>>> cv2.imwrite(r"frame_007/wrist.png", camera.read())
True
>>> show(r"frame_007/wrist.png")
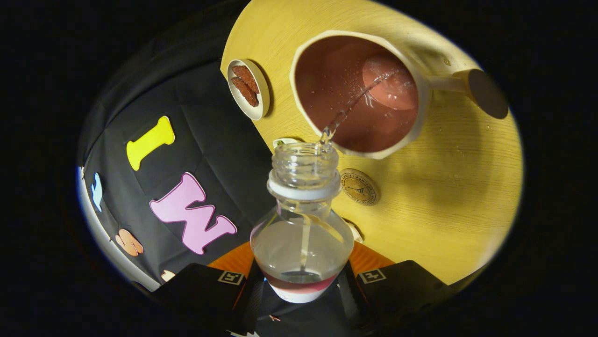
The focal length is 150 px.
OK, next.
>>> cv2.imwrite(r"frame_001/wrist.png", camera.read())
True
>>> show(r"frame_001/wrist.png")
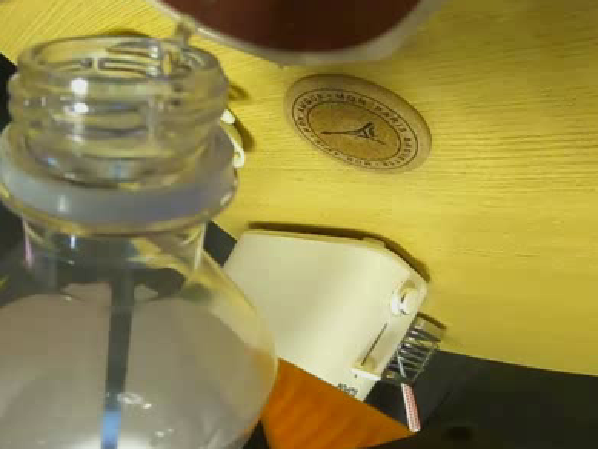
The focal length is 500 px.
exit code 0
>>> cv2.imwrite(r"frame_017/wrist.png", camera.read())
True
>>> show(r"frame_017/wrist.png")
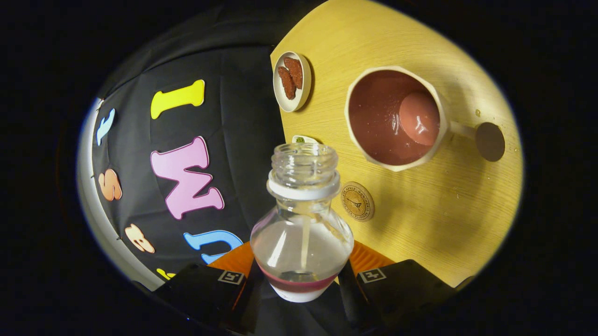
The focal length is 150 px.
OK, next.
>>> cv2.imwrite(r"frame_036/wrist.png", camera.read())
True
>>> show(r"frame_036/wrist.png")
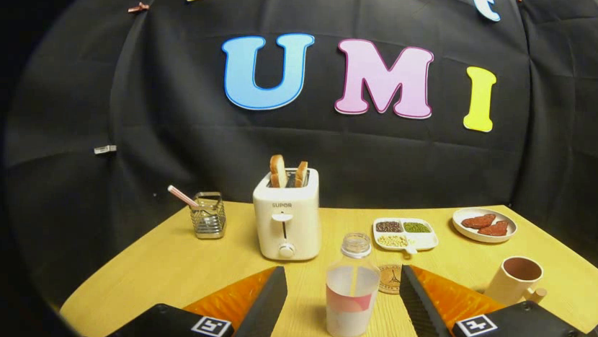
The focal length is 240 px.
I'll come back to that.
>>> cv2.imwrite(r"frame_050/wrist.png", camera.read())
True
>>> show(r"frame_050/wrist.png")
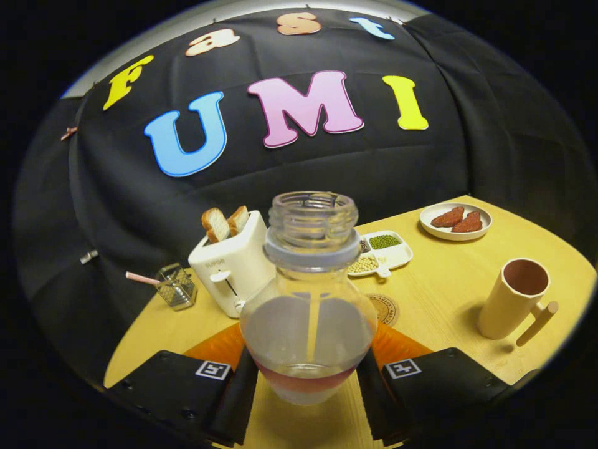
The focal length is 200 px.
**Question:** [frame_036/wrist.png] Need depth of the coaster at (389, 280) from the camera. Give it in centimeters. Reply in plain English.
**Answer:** 34.9cm or so.

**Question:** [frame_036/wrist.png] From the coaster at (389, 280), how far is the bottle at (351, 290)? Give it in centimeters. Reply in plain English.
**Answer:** Estimated: 20.3cm.

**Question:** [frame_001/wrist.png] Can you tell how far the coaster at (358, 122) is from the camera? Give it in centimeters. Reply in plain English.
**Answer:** Looks like 31.3cm.

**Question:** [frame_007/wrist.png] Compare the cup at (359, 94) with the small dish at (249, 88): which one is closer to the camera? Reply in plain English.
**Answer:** Looks like the cup.

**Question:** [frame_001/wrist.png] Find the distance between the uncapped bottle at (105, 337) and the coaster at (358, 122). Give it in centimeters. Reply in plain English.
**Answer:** It comes to 25.9cm.

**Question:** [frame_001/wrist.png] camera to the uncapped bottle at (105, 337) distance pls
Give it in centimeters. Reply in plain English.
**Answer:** I'd say 8.4cm.

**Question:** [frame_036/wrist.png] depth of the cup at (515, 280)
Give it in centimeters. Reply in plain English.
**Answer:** 17.6cm from the camera.

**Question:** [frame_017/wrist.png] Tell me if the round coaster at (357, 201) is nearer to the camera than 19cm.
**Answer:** No

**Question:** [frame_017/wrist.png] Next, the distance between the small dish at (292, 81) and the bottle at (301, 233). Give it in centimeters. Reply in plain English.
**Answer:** Around 42.3cm, point to point.

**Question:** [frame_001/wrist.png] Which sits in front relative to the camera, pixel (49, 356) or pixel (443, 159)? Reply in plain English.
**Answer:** Pixel (49, 356), by the look of it.

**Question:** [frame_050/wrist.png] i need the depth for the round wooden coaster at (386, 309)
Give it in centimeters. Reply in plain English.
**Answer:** The depth is 26.6cm.

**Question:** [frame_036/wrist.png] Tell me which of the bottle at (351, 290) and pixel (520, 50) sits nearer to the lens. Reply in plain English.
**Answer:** The bottle at (351, 290) is closer to the camera.

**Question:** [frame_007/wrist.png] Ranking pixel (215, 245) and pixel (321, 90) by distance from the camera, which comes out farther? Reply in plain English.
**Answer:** Pixel (215, 245) sits farther back.

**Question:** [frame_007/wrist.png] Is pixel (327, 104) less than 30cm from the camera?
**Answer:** Yes

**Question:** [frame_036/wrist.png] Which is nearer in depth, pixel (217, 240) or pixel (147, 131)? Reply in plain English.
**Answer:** Pretty sure it's pixel (217, 240).

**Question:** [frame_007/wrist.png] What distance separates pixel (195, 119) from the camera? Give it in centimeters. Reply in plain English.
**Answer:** 51.7cm, roughly.

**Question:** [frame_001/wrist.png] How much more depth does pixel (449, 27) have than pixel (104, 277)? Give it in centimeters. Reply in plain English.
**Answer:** By about 12.2cm.

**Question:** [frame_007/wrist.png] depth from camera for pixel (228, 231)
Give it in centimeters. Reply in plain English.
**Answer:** 58.6cm.

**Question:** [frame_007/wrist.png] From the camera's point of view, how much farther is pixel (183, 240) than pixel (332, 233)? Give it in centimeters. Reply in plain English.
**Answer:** Pixel (183, 240) sits 40.5cm further back.

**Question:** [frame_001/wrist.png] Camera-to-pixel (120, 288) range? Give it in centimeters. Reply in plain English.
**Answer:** 8.5cm, roughly.

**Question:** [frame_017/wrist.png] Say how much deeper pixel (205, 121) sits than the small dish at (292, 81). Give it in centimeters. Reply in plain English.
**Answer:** Something like 17.9cm.

